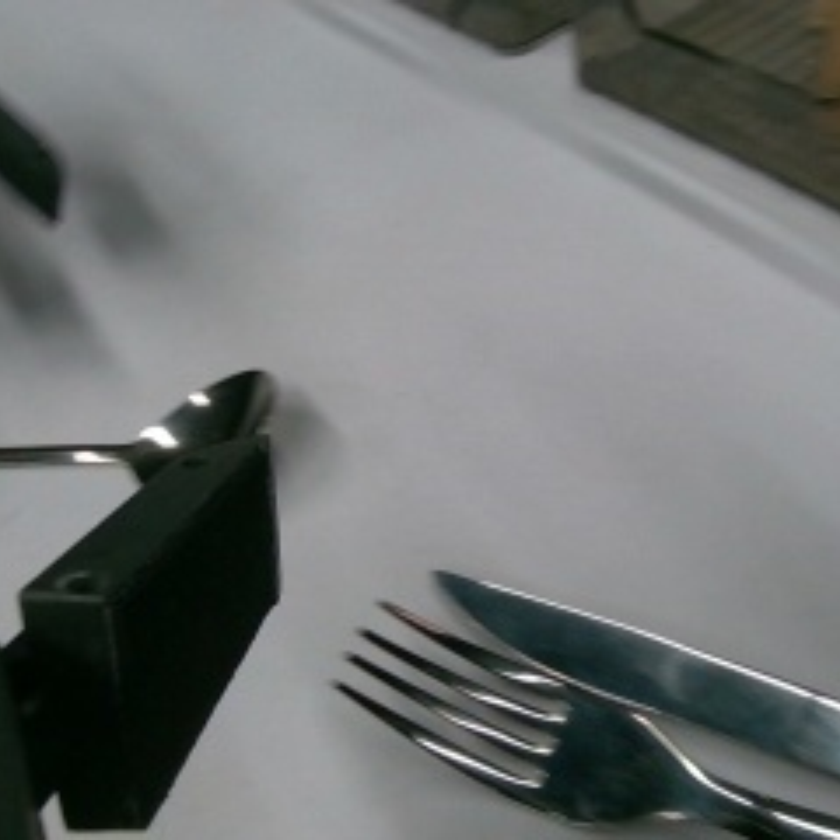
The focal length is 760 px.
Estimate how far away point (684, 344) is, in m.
0.202
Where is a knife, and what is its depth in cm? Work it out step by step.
Location: (617, 659)
Endpoints: (740, 738), (763, 673)
Span in pixels = √((763 − 740)² + (738 − 673)²) = 69 px
Physical span ≈ 1.3 cm
Distance from the camera = focal length × physical span ÷ span in pixels = 760 × 1.3 ÷ 69 = 14.3 cm
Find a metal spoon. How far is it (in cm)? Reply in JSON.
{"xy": [222, 411], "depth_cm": 19.3}
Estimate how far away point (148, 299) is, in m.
0.247
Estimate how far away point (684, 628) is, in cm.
15.6
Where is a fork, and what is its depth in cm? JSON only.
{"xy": [607, 775], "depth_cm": 13.9}
